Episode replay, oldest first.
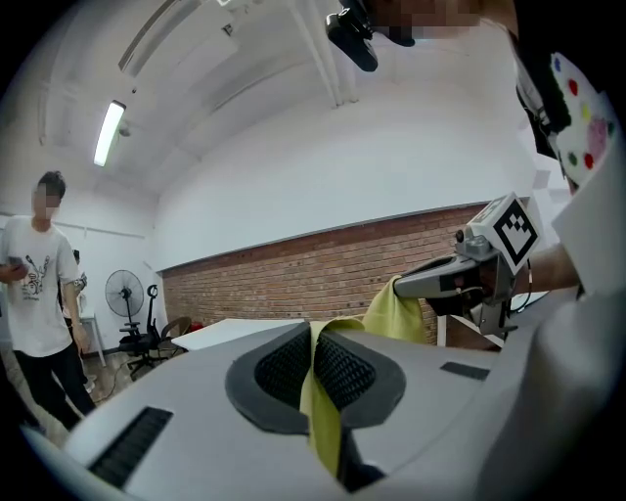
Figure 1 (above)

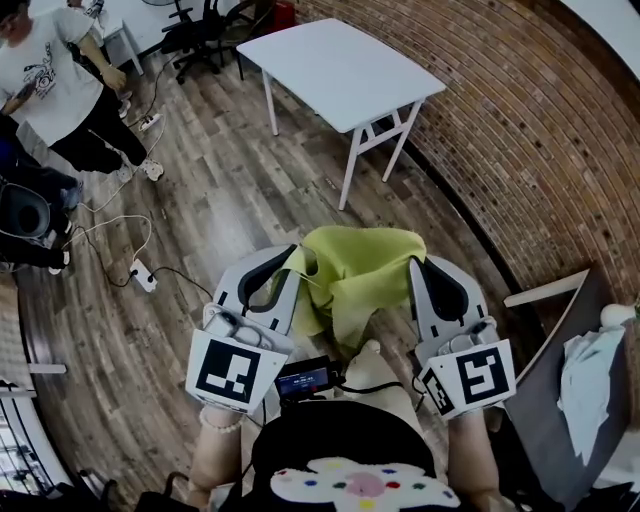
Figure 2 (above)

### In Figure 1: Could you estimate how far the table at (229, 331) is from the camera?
1.0m

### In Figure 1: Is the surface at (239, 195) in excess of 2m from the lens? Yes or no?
no

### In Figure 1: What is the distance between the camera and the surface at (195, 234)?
1.7m

